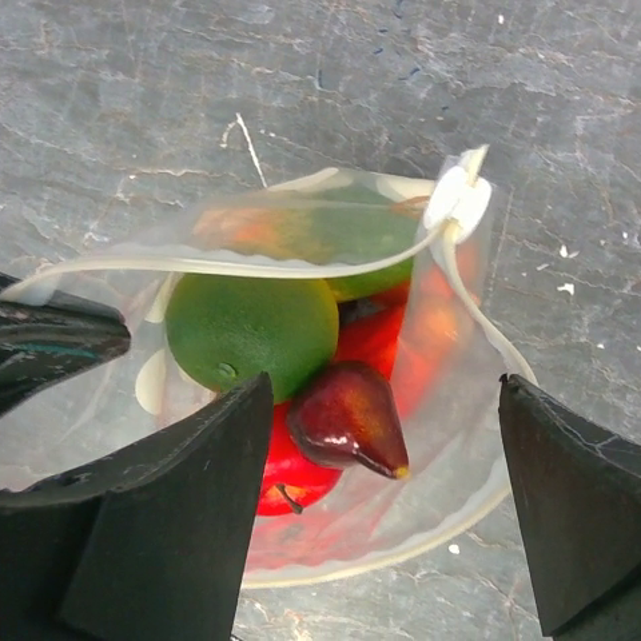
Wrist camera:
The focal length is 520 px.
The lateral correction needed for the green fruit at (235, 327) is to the left.
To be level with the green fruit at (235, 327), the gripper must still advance 49 millimeters.
